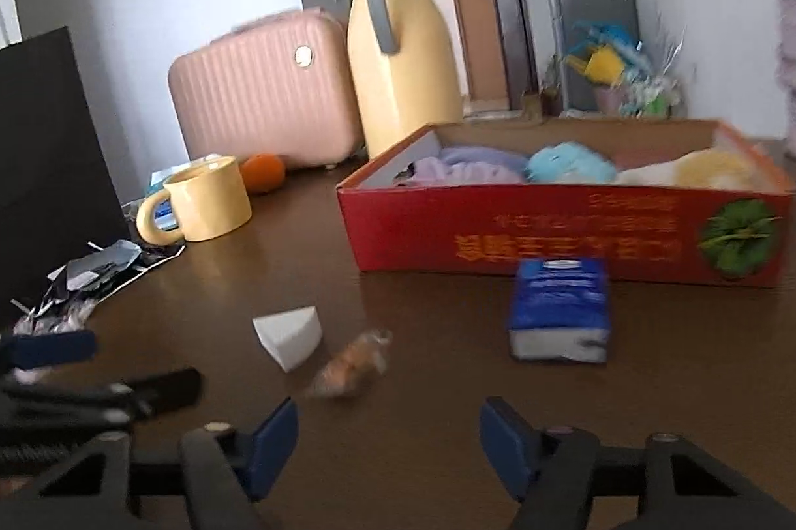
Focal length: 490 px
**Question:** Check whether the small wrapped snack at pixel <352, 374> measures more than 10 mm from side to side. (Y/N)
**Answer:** Y

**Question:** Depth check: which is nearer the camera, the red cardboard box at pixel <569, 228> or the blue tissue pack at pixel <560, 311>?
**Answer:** The blue tissue pack is the nearer one.

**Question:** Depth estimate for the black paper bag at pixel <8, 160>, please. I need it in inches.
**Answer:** Estimated at 17.3 in.

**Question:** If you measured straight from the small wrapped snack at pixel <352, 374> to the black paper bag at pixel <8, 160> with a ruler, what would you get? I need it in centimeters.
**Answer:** Best guess: 51.6 cm.

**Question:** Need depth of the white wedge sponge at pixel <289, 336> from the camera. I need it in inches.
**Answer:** Around 11.4 in.

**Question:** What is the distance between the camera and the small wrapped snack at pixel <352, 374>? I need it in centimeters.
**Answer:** I'd say 26.8 cm.

